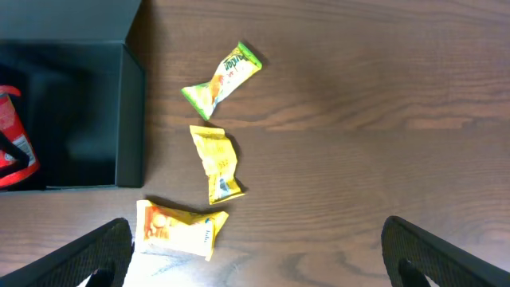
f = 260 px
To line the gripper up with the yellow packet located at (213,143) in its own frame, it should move 56 mm left and 79 mm down.
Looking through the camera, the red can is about 289 mm away.
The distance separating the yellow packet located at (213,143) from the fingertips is 269 mm.
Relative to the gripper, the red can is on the left.
